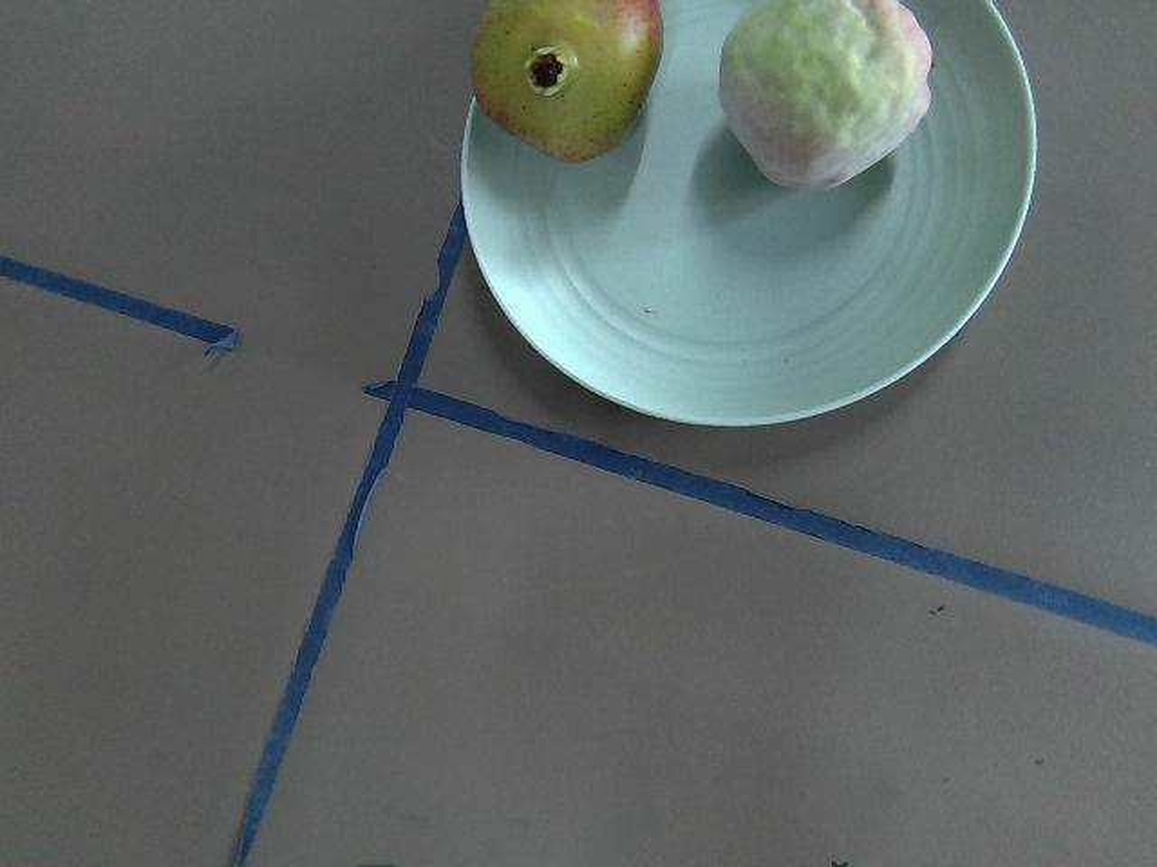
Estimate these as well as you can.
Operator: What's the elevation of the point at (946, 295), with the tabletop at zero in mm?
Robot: About 24 mm.
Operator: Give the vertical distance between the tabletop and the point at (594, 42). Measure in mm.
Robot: About 79 mm.
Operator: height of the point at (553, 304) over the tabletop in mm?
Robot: About 19 mm.
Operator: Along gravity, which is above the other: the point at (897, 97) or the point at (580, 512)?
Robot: The point at (897, 97).
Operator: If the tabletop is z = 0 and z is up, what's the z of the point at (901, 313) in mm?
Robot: About 18 mm.
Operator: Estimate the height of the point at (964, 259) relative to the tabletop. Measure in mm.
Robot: About 23 mm.
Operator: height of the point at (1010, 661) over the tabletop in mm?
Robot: About 0 mm.
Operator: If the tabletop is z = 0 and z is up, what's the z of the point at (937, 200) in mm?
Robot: About 15 mm.
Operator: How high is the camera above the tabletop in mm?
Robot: About 355 mm.
